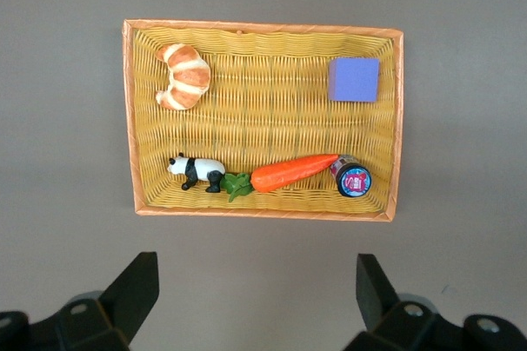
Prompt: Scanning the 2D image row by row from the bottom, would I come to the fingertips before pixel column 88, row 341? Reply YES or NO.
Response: NO

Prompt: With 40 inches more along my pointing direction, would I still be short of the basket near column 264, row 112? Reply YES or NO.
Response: NO

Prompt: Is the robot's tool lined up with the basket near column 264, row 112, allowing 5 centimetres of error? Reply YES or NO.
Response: NO

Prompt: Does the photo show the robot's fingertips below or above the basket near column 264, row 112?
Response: below

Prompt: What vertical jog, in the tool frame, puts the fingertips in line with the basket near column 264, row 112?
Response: up by 3.3 inches

